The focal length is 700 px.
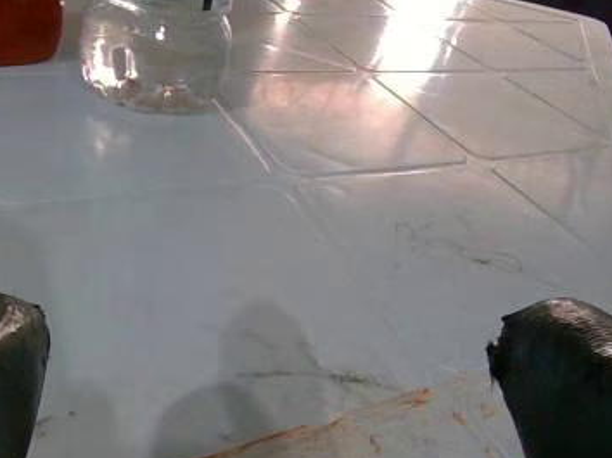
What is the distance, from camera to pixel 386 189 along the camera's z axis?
28.6 cm

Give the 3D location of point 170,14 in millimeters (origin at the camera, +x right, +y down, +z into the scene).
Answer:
(-55, -86, 282)

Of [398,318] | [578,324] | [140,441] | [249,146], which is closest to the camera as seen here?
[578,324]

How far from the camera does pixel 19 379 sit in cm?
8.5

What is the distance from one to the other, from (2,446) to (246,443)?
8.4cm

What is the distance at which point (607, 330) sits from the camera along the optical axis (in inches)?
3.50

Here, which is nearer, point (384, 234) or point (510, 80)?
point (384, 234)

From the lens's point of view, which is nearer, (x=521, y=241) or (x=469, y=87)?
(x=521, y=241)

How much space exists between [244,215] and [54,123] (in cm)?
8.7

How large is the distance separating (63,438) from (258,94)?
9.07 inches

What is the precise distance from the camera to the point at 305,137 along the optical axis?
0.31 meters

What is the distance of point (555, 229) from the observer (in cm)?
29.4

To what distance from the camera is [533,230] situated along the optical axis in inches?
11.30

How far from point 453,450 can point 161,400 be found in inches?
2.81

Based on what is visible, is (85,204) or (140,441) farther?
(85,204)

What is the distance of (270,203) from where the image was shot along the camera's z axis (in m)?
0.25

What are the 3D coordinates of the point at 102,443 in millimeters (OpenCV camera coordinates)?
(-44, 46, 145)

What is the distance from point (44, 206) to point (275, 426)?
107 mm

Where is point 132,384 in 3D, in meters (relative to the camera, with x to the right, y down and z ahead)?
(-0.041, 0.037, 0.161)

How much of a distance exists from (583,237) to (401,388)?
144 millimetres

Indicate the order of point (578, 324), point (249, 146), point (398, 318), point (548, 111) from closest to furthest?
point (578, 324) → point (398, 318) → point (249, 146) → point (548, 111)

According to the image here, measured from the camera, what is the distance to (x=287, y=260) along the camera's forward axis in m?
0.22

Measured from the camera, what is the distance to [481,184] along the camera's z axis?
31.6 cm
